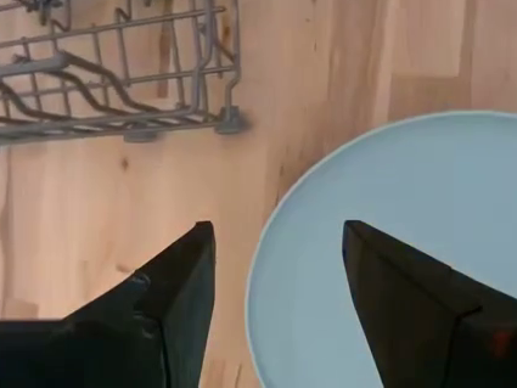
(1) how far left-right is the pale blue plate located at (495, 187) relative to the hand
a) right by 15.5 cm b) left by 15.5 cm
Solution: a
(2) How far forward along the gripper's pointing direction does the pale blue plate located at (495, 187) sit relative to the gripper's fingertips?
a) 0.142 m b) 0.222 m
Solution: a
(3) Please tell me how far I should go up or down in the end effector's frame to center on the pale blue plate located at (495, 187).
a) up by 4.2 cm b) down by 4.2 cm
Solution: b
